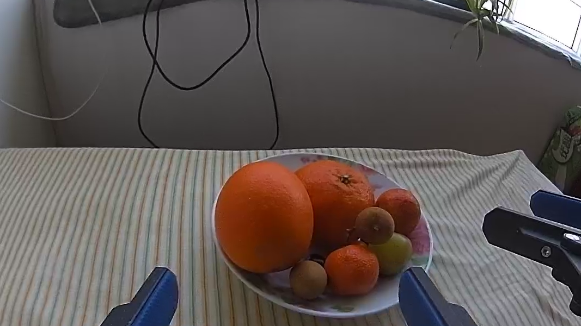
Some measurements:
Query: Is the width of the small round brown fruit located at [309, 277] smaller than 4 cm? (Y/N)
Result: Y
Query: From the camera's view, does the greenish fruit located at [393, 256] sit to the right or to the left of the flowered plate located at [272, 285]?
Result: Right
Query: In camera terms, the target is the small round brown fruit located at [309, 277]: what left/right, up/down and forward/back move should the greenish fruit located at [393, 256] make to get there?
Result: Left by 6.2 cm, then down by 0.7 cm, then back by 2.5 cm
